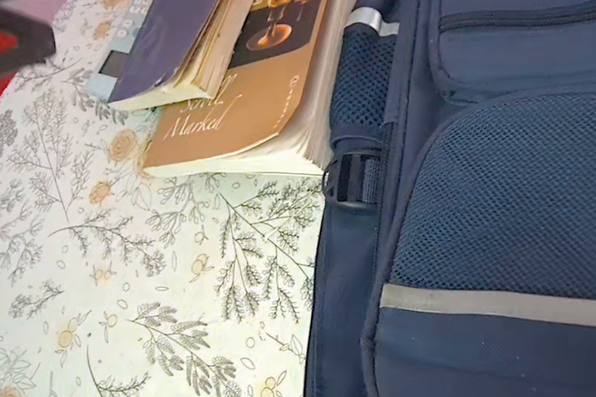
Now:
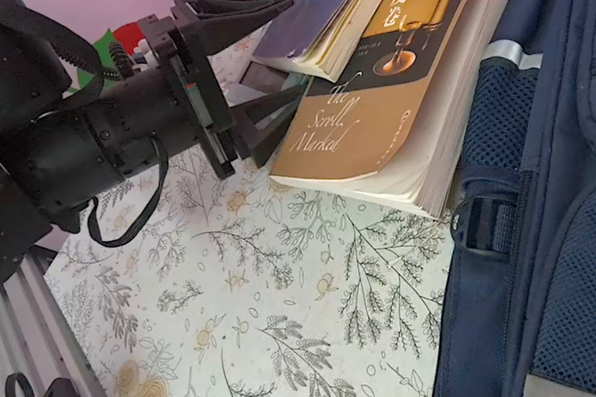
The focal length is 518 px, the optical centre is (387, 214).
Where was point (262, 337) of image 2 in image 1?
[133, 328]
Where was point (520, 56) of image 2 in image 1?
[380, 23]
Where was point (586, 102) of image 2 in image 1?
[436, 54]
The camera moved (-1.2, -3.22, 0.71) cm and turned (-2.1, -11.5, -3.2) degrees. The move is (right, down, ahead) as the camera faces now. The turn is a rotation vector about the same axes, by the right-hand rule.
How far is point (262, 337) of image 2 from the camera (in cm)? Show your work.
In image 1: (133, 328)
Lens distortion: small, but non-square pixels can throw off triangulation
Depth ≈ 36.9 cm
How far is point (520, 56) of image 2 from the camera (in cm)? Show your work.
In image 1: (380, 23)
Lens distortion: small, but non-square pixels can throw off triangulation
Depth ≈ 29.4 cm
